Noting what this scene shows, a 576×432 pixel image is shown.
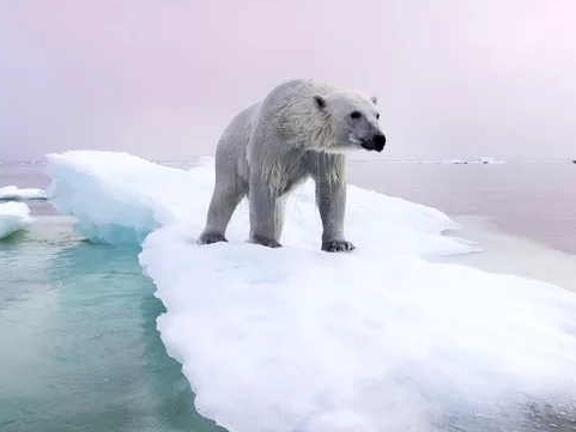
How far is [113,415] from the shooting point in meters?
2.72

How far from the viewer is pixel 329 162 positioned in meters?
4.98

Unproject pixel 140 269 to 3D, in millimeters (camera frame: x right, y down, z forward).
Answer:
(-2139, 752, 7121)

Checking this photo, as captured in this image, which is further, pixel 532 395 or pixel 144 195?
pixel 144 195

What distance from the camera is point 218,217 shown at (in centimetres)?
568

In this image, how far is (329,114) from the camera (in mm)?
4526

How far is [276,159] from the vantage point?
15.8 feet

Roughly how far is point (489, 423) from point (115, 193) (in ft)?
23.6

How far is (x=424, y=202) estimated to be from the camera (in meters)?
17.4

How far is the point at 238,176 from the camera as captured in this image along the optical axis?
18.2 feet

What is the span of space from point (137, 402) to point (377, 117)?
2.94 meters

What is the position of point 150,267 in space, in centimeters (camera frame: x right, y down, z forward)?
(-138, 49, 491)

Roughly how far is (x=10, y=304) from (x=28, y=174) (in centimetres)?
5289

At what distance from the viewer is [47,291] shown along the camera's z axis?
18.6 ft

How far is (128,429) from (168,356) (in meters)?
1.07

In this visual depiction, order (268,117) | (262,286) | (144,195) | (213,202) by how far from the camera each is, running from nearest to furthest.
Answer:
1. (262,286)
2. (268,117)
3. (213,202)
4. (144,195)

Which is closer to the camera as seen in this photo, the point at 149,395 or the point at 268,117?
the point at 149,395

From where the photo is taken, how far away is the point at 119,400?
2.91 metres

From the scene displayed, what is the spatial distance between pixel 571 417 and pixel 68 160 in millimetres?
8864

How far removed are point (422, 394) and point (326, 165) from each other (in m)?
2.66

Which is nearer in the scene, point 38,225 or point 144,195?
point 144,195

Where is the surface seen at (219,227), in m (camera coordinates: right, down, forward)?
(-0.80, 0.12, 5.67)

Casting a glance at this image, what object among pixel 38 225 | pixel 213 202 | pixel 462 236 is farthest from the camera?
pixel 38 225
